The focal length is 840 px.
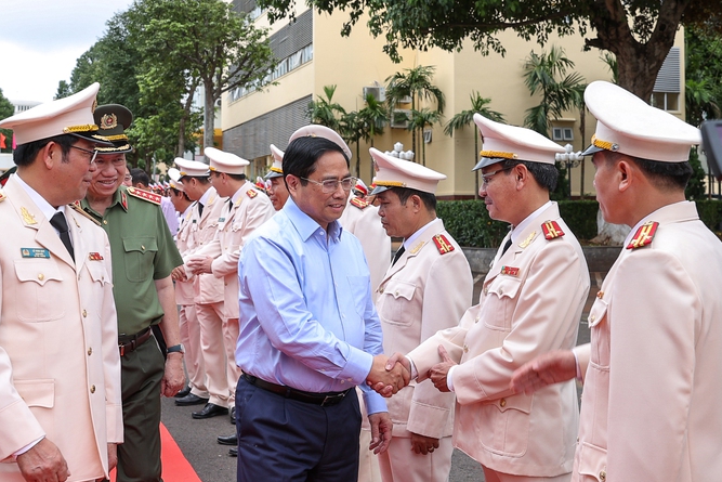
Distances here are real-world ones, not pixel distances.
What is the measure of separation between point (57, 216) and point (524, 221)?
1789mm

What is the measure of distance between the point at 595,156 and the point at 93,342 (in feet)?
5.84

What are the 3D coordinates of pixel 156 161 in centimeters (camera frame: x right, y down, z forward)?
(-964, -372, 3924)

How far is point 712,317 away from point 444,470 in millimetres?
1959

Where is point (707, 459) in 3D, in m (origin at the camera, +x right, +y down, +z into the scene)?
(0.88, 0.56, 2.17)

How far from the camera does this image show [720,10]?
1692 cm

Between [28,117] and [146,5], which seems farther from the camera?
[146,5]

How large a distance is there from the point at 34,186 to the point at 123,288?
1168 millimetres

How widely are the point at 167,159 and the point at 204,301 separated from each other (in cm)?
2972

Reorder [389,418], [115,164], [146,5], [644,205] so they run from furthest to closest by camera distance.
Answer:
[146,5], [115,164], [389,418], [644,205]

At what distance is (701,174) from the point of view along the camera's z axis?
23335 millimetres

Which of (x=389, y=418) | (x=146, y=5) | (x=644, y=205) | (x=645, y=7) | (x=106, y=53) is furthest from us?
(x=106, y=53)

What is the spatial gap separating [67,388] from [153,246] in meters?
1.45

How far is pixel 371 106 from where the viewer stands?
1070 inches

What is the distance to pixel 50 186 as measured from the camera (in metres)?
2.87

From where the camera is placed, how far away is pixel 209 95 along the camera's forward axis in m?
29.4

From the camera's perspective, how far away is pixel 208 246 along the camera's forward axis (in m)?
7.52

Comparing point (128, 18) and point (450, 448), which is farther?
point (128, 18)

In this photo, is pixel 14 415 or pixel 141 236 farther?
pixel 141 236

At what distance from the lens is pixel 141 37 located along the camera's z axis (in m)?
29.7

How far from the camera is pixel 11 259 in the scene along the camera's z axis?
2.67 meters

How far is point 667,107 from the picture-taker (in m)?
28.8

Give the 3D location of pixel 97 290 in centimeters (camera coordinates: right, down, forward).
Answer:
(-96, 18, 304)
